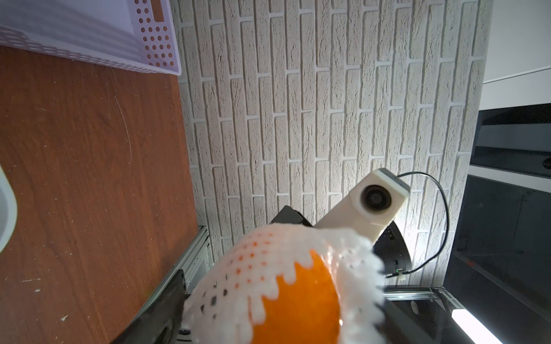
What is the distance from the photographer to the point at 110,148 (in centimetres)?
33.1

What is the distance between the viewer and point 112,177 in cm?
33.2

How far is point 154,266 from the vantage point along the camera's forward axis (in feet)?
1.401

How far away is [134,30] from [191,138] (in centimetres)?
31.1

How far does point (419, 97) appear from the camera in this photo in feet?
1.958

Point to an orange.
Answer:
[301,297]

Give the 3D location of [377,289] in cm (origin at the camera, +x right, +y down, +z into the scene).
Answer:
(4.3, 4.2, 7.8)

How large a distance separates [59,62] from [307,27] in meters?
0.562

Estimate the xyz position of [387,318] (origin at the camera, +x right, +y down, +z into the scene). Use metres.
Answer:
(0.042, 0.047, 0.070)

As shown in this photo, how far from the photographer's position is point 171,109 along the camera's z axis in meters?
0.523

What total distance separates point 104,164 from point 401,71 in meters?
0.769

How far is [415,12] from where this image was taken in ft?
1.794

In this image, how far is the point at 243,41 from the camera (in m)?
0.582

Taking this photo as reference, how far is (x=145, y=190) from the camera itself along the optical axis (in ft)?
1.346

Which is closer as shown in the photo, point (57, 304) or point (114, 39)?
point (57, 304)

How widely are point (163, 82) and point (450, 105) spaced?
2.744 ft

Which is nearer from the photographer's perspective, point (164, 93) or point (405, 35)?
point (164, 93)

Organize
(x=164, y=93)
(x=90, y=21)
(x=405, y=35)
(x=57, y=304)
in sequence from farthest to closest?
(x=405, y=35), (x=164, y=93), (x=90, y=21), (x=57, y=304)
